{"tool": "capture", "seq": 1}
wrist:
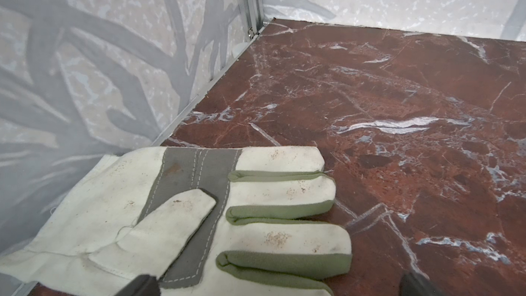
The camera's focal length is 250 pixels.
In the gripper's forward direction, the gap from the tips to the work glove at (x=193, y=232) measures 77 mm.
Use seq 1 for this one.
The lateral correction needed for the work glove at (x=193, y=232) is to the left.
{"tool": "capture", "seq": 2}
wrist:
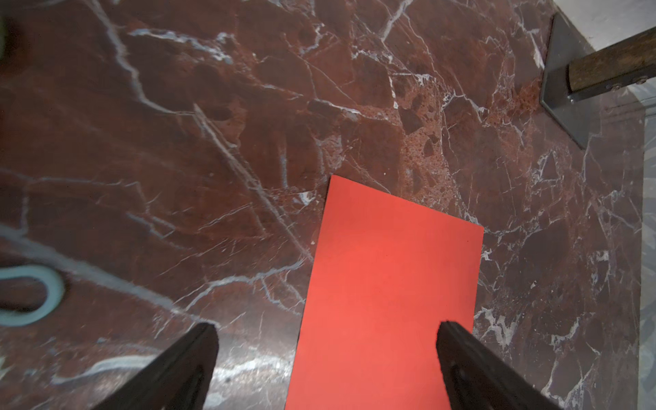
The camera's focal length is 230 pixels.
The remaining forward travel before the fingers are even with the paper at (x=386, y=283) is 90 mm.
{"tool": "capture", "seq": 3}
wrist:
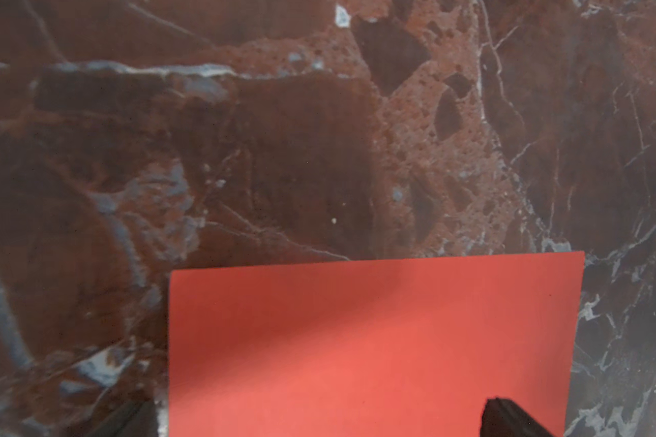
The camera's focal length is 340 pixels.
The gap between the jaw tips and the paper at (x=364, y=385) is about 39 mm.
